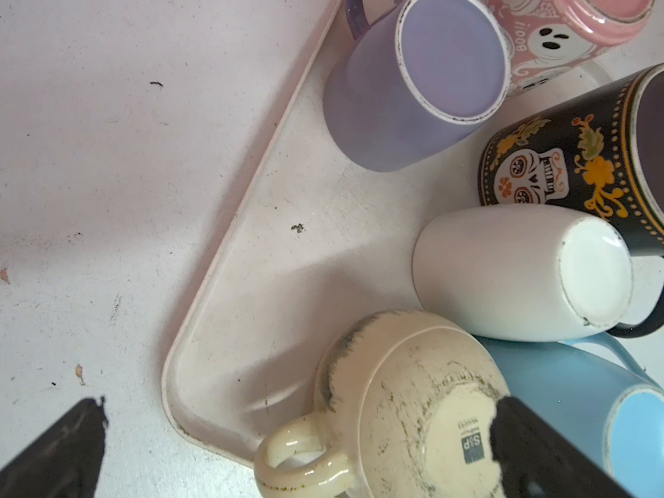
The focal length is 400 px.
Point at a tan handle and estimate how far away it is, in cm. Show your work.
Location: (304, 484)
Opposite edges: (257, 486), (331, 449)
Size in pixels = √((331 - 257)² + (486 - 449)²) = 83 px
Real size ≈ 3.9 cm
Depth = focal length × real size / size in pixels = 400 × 3.9 / 83 = 18.8 cm
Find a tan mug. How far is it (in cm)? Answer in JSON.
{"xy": [412, 388], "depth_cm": 18.2}
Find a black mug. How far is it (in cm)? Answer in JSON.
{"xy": [638, 154], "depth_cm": 20.8}
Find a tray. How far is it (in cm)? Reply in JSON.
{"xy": [309, 266], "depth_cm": 26.2}
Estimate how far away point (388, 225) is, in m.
0.284
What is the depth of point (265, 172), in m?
0.262
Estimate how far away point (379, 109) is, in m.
0.225
